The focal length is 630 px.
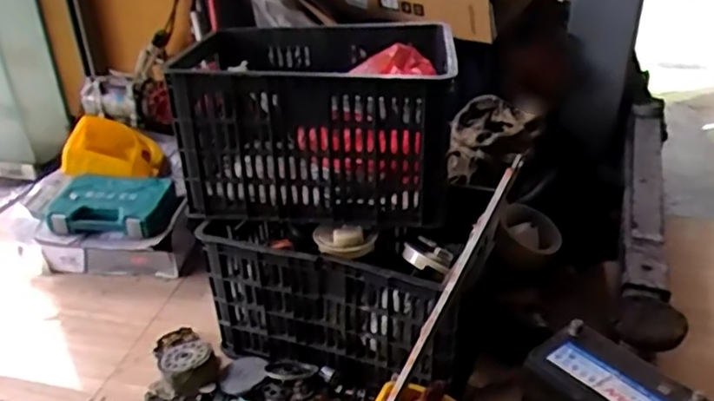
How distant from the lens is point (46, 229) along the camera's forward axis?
4.891 ft

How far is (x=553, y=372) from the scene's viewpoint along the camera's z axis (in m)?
0.93

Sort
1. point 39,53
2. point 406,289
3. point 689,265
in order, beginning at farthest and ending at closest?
point 39,53
point 689,265
point 406,289

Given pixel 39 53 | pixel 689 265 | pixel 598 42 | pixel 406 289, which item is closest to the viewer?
pixel 406 289

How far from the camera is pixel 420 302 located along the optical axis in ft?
3.42

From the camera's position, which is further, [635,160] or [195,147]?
[635,160]

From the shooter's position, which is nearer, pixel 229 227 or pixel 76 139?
pixel 229 227

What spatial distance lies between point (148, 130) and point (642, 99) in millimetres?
1484

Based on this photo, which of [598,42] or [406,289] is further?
[598,42]

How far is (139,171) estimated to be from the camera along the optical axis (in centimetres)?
175.9

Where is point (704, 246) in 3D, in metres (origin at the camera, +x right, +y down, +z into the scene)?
(0.838, 0.110, 1.521)

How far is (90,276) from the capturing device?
1.50m

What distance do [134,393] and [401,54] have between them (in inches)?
31.80

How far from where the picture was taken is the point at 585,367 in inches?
36.39

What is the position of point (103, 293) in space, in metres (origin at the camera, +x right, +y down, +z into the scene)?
(-0.586, 0.216, 1.458)

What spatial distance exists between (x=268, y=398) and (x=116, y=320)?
0.44 meters

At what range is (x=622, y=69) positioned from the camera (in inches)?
71.95

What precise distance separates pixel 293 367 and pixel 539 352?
17.69 inches

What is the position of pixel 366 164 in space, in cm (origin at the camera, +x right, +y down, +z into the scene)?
(1.8, -6.4, 111.2)

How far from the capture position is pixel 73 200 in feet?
4.94

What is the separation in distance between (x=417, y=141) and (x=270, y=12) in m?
1.13

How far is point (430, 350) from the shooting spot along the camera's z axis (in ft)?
3.51

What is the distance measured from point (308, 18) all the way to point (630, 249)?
1.19 metres
